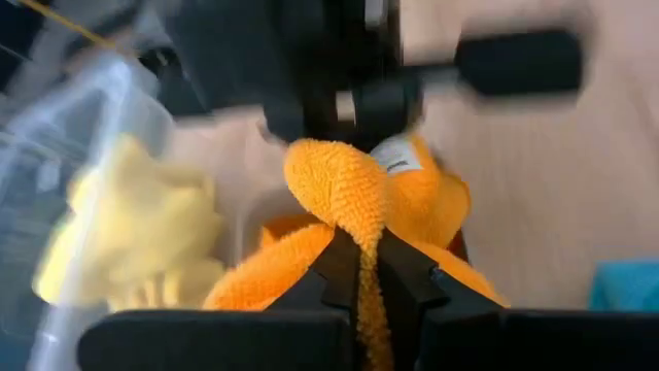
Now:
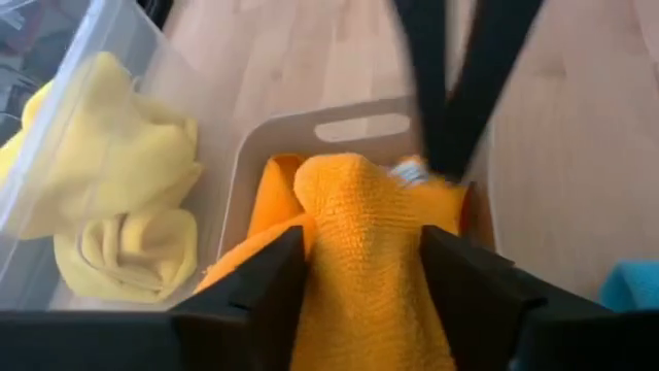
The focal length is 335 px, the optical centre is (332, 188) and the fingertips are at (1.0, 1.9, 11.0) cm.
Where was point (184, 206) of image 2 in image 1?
[212, 255]
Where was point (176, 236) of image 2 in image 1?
[208, 283]
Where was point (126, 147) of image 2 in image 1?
[155, 214]
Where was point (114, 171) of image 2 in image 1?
[146, 237]
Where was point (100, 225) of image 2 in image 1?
[142, 285]
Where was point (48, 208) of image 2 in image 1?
[98, 276]
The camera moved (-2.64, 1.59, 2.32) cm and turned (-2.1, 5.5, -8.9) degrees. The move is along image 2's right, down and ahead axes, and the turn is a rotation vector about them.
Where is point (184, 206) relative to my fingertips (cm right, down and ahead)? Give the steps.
Same point in image 1: (212, 255)
Lens distortion: small
Corrected for the turn = (212, 255) rotated by (2.1, -5.5, 8.9) degrees = (167, 222)
Shift in x = 167 - 184 = -17 px
Pixels from centre = 167 - 332 = -165 px
Depth = (focal length * move right - pixels from centre * move ahead) / shift = (335 * (-2.64) - (-165) * 2.32) / (-17) = (-884.4 - (-382.8)) / (-17) = -501.6 / (-17) = 29.5 cm
Right of the camera = (x - centre x) * depth / focal length = (184 - 332) * 29.5 / 335 = -13.0 cm
Down from the camera = (y - centre y) * depth / focal length = (206 - 188) * 29.5 / 335 = 1.6 cm
From the fingertips = (right, down, depth) - fingertips = (-13.0, 1.6, 29.5) - (1.0, 1.9, 11.0) = (-14.0, -0.3, 18.5) cm
Between the fingers? no
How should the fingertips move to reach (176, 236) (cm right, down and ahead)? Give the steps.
Same point in image 1: (208, 283)
Lens distortion: small
Corrected for the turn = (208, 283) rotated by (2.1, -5.5, 8.9) degrees = (158, 250)
Shift in x = 158 - 176 = -18 px
Pixels from centre = 158 - 332 = -174 px
Depth = (focal length * move right - pixels from centre * move ahead) / shift = (335 * (-2.64) - (-174) * 2.32) / (-18) = (-884.4 - (-403.68)) / (-18) = -480.72 / (-18) = 26.7 cm
Right of the camera = (x - centre x) * depth / focal length = (176 - 332) * 26.7 / 335 = -12.4 cm
Down from the camera = (y - centre y) * depth / focal length = (236 - 188) * 26.7 / 335 = 3.8 cm
From the fingertips = (right, down, depth) - fingertips = (-12.4, 3.8, 26.7) - (1.0, 1.9, 11.0) = (-13.4, 1.9, 15.7) cm
Between the fingers? no
